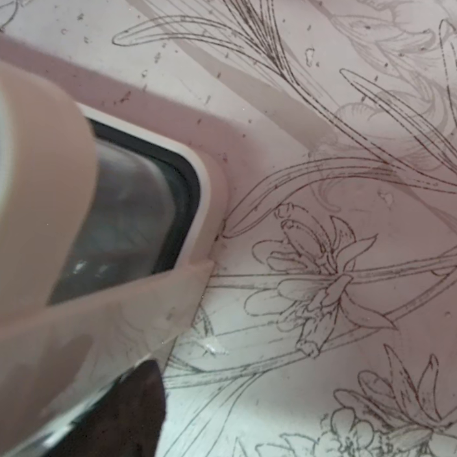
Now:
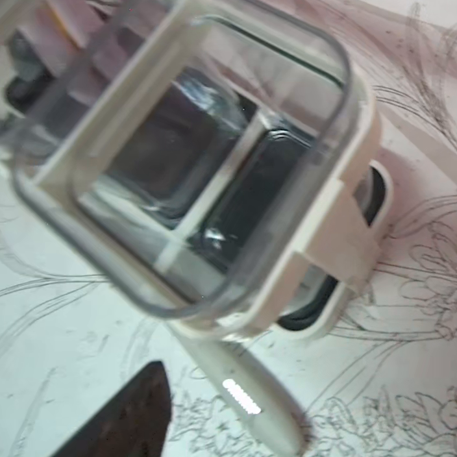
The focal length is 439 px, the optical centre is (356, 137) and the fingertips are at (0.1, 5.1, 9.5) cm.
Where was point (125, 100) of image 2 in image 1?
out of view
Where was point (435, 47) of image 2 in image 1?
out of view
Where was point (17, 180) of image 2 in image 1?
out of view
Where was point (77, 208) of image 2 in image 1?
out of view
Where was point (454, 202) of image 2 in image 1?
[306, 173]
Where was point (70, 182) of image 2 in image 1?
out of view
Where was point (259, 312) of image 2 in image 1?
out of view
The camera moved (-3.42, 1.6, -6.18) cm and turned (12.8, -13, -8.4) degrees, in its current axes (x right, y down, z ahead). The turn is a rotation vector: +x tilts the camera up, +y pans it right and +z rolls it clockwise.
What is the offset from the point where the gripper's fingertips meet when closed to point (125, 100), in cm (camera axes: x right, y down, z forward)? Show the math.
In image 1: out of view, so can't triangulate
Estimated depth ≈ 13.0 cm
Right of the camera = (x - centre x) * depth / focal length = (125 - 356) * 13.0 / 439 = -6.8 cm
Down from the camera = (y - centre y) * depth / focal length = (100 - 137) * 13.0 / 439 = -1.1 cm
Offset = (right, down, depth) - fingertips = (-6.8, -1.1, 13.0) - (0.1, 5.1, 9.5) = (-6.9, -6.2, 3.5) cm
If I closed now, would that point be between the fingertips? no
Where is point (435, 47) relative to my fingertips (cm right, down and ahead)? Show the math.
In image 1: out of view, so can't triangulate
Estimated depth ≈ 24.2 cm
Right of the camera ≈ 4.4 cm
Down from the camera ≈ -4.6 cm
Offset = (right, down, depth) - fingertips = (4.4, -4.6, 24.2) - (0.1, 5.1, 9.5) = (4.3, -9.7, 14.7) cm
If I closed now, would that point be between the fingertips? no
